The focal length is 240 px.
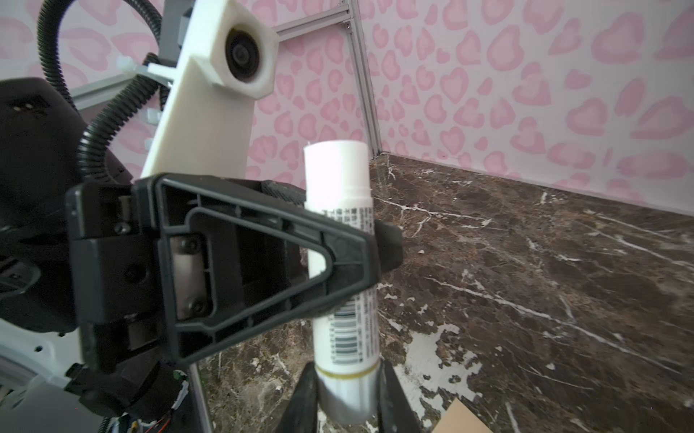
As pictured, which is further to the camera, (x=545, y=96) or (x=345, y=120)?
(x=345, y=120)

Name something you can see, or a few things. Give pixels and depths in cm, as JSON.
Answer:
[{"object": "glue stick", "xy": [338, 179], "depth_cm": 8.1}]

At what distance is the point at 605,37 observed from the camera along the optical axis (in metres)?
0.382

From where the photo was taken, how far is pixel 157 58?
123 millimetres

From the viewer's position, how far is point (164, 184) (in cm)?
8.6

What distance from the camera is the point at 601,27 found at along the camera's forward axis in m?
0.380

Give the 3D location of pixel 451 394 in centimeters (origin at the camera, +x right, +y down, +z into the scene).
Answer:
(12.8, 20.0, 29.1)

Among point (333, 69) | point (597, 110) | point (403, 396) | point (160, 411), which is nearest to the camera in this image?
point (403, 396)

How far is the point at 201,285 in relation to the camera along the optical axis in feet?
0.306

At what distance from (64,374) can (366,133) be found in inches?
33.21

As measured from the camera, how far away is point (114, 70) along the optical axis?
1.504 ft

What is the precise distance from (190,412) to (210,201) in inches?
16.48

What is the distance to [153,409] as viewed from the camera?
13.07 inches

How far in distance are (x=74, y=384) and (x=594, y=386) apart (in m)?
0.564

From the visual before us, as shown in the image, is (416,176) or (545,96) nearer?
(545,96)

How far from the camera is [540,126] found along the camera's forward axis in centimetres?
49.9

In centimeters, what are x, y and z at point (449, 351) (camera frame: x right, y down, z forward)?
(14.1, 17.0, 32.8)

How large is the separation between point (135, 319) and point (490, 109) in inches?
26.61
